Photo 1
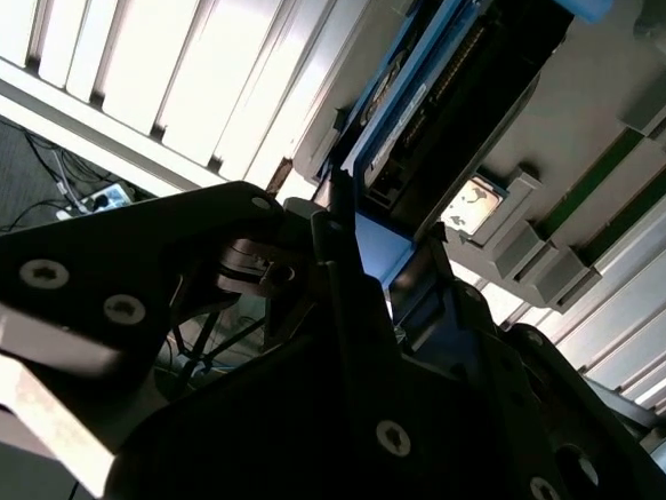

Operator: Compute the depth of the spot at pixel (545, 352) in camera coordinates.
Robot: About 11.5 centimeters.
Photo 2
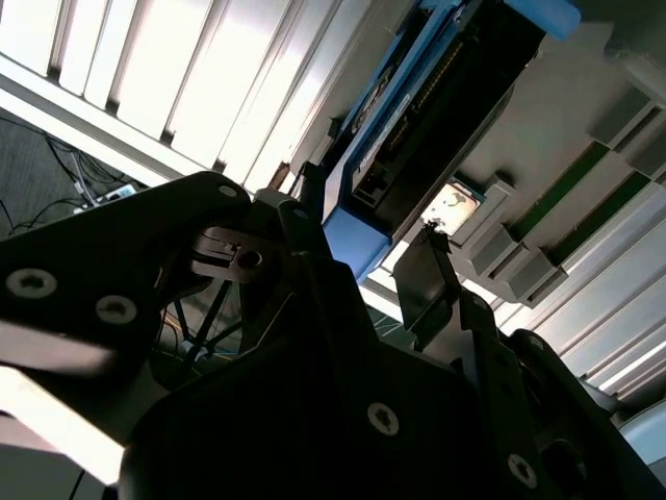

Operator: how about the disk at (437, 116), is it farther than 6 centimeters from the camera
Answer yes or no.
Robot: Yes.
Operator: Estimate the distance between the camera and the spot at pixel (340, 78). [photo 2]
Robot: About 24.9 centimeters.
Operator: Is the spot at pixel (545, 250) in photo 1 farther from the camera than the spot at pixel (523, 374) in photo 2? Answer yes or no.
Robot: Yes.
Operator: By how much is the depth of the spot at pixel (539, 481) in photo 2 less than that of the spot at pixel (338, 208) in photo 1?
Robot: 5.8 centimeters.
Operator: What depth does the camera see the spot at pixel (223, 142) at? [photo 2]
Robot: About 28.0 centimeters.
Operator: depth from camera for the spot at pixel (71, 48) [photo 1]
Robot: About 26.1 centimeters.
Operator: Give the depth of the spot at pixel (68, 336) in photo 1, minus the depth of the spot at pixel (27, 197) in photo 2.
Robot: -118.1 centimeters.
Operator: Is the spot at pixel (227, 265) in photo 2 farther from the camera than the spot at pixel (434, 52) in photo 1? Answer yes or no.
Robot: No.
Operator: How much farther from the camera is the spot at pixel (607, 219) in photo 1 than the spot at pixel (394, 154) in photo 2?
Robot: 15.9 centimeters.
